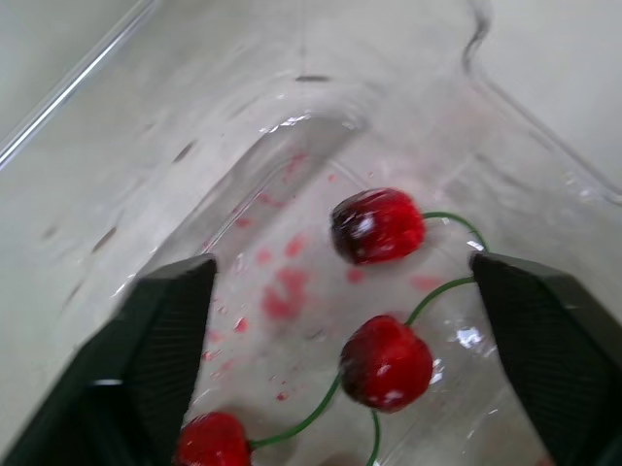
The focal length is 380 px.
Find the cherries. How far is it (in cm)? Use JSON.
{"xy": [377, 225], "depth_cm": 12.5}
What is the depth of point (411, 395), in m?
0.119
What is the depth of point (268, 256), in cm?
14.1
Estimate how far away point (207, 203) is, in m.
0.141
